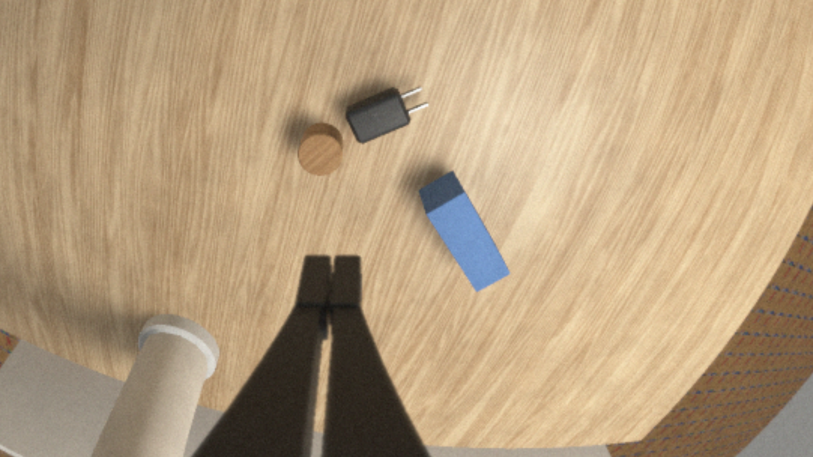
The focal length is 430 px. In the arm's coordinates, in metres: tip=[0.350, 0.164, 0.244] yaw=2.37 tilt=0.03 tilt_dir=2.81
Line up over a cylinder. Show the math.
Cylinder: at (320, 149)
Spot straight below the gripper: (344, 104)
Offset right in the picture ≈ -0.017 m
Offset up in the picture ≈ -0.025 m
Picture right, in the arm's axes = (cos(yaw), sin(yaw)) = (cos(2.37), sin(2.37)) = (-0.717, 0.697)
Picture up, in the arm's axes = (-sin(yaw), cos(yaw)) = (-0.697, -0.717)
Move = offset right × picture right + offset up × picture up = -0.017 × (-0.717, 0.697) + (-0.025) × (-0.697, -0.717) = (0.030, 0.006) m
Goal = tip + move = (0.350, 0.164) + (0.030, 0.006) = (0.380, 0.170) m
Distance to move = √(0.030² + 0.006²) = 0.031 m
Already lined up (within 0.02 m)? 0.031 ≥ 0.02, so no
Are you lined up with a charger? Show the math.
Charger: at (380, 115)
Spot straight below the gripper: (344, 104)
Offset right in the picture ≈ 0.026 m
Offset up in the picture ≈ -0.002 m
Picture right, in the arm's axes = (cos(yaw), sin(yaw)) = (cos(2.37), sin(2.37)) = (-0.717, 0.697)
Picture up, in the arm's axes = (-sin(yaw), cos(yaw)) = (-0.697, -0.717)
Move = offset right × picture right + offset up × picture up = 0.026 × (-0.717, 0.697) + (-0.002) × (-0.697, -0.717) = (-0.017, 0.020) m
Goal = tip + move = (0.350, 0.164) + (-0.017, 0.020) = (0.333, 0.184) m
Distance to move = √((-0.017)² + 0.020²) = 0.026 m
Lined up (within 0.02 m)? 0.026 ≥ 0.02, so no
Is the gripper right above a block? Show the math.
Block: at (463, 230)
Spot straight below the gripper: (344, 104)
Offset right in the picture ≈ 0.089 m
Offset up in the picture ≈ -0.087 m
Picture right, in the arm's axes = (cos(yaw), sin(yaw)) = (cos(2.37), sin(2.37)) = (-0.717, 0.697)
Picture up, in the arm's axes = (-sin(yaw), cos(yaw)) = (-0.697, -0.717)
Move = offset right × picture right + offset up × picture up = 0.089 × (-0.717, 0.697) + (-0.087) × (-0.697, -0.717) = (-0.003, 0.124) m
Goal = tip + move = (0.350, 0.164) + (-0.003, 0.124) = (0.347, 0.288) m
Distance to move = √((-0.003)² + 0.124²) = 0.124 m
Lined up (within 0.02 m)? 0.124 ≥ 0.02, so no
